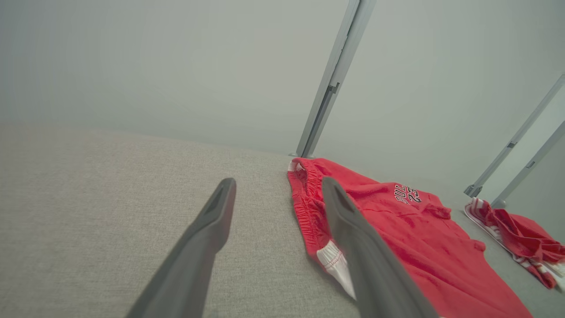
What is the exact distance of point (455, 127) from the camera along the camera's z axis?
0.887m

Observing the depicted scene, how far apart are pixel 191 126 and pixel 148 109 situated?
0.378ft

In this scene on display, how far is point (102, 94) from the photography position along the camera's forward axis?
536mm

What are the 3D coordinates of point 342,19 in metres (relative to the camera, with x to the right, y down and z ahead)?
(0.165, -0.408, 0.589)

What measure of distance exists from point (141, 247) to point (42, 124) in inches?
12.00

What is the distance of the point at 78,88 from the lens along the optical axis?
51.5 cm

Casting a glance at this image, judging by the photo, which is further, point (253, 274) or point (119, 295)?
point (253, 274)

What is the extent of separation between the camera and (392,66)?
0.690 m

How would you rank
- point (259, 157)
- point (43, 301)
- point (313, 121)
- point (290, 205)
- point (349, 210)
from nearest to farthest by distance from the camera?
1. point (349, 210)
2. point (43, 301)
3. point (290, 205)
4. point (259, 157)
5. point (313, 121)

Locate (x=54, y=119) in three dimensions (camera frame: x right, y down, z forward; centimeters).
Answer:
(-58.5, -12.5, 53.2)

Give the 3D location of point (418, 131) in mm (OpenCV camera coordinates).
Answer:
(538, -144, 854)

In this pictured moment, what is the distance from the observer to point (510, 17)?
0.678m

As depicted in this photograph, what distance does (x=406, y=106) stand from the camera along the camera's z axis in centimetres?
77.9

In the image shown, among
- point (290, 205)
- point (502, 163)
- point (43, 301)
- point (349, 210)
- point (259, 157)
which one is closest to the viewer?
point (349, 210)

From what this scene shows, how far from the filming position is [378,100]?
0.745 meters

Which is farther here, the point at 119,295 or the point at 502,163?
the point at 502,163

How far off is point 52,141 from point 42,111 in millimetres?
388

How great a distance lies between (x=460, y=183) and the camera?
1.093 m

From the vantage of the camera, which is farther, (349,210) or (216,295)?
(216,295)

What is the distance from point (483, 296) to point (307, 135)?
603 mm

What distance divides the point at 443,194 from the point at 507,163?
0.886 meters

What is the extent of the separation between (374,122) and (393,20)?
12.36 inches

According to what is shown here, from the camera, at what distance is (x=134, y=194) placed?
236 mm
